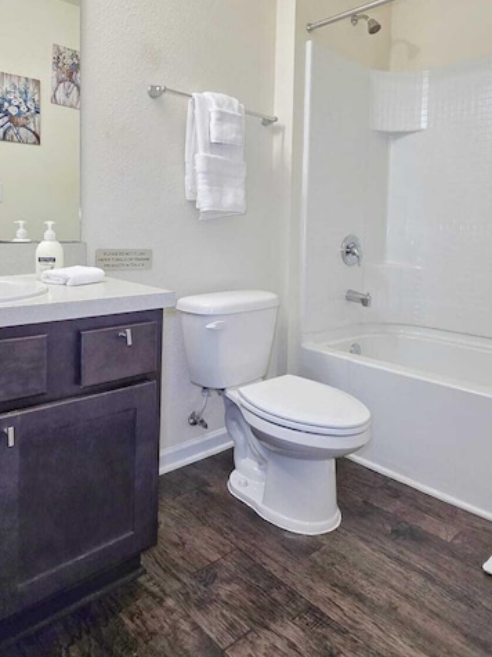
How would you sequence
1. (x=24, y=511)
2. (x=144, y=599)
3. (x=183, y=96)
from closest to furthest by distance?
1. (x=24, y=511)
2. (x=144, y=599)
3. (x=183, y=96)

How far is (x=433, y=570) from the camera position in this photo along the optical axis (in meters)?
1.64

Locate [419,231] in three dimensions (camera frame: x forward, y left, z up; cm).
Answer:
(270, -98, 57)

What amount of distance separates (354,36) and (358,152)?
2.07ft

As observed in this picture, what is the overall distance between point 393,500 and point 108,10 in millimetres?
2124

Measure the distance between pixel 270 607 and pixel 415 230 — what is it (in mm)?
2019

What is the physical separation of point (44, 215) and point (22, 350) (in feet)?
2.17

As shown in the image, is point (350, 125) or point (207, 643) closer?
point (207, 643)

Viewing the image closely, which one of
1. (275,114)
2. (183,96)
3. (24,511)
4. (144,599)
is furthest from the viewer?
(275,114)

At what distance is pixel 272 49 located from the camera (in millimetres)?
2206

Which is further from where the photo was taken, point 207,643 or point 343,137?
point 343,137

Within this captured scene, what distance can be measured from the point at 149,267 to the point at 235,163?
56 centimetres

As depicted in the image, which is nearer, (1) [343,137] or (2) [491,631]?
(2) [491,631]

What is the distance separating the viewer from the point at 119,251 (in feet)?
6.07

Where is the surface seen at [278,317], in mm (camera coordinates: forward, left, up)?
(2497, -169, 81)

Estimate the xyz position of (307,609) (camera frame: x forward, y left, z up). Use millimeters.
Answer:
(1485, -173, -747)

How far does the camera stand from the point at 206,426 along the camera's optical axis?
2.27m

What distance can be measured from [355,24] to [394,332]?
67.0 inches

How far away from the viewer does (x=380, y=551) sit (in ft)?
5.67

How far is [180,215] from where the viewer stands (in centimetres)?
201

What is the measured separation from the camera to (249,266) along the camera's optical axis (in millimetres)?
2321

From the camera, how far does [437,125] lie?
8.30ft

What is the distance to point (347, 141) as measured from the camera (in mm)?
2488
